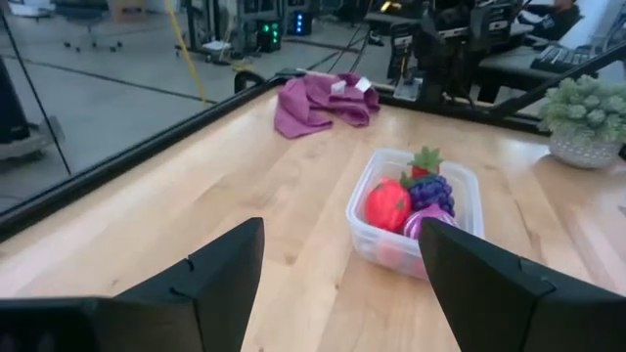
Teleop question: on the wrist feed, do I drive up or down to aim at the box at (x=389, y=249)? -> Down.
How close are the fingertips to the dark purple spiky fruit at (x=431, y=190), distance-wise (cm)? -> 24.9 cm.
If we only count the gripper's forward direction, how far is the box at (x=389, y=249) from the fingertips (cm)? -> 14.3 cm.
In which direction and by how much should the end effector translate sideways to align with the small green-topped strawberry at (x=426, y=160) (cm)? -> 11.7 cm right.
how far left or right do the fingers have to go to be in line with the box at (x=389, y=249)
Answer in cm. -> 5.4 cm right.
Does the TCP fall short of the small green-topped strawberry at (x=426, y=160) after 40 cm along its heading? Answer yes or no. -> No.
